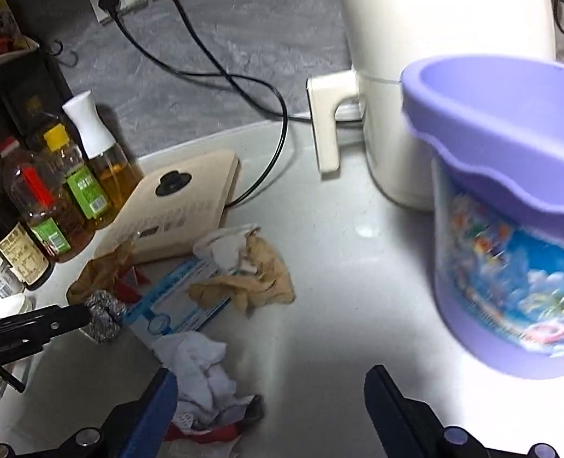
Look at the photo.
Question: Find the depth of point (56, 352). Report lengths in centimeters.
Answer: Approx. 29.3 centimeters.

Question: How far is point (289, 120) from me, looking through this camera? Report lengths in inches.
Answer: Approx. 19.1 inches.

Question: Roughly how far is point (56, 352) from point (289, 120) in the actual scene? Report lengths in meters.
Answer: Approx. 0.439 meters.

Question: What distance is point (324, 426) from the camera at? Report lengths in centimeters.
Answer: Approx. 18.2 centimeters.

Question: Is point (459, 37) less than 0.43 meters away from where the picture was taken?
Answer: Yes.

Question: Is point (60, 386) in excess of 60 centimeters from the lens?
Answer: No.

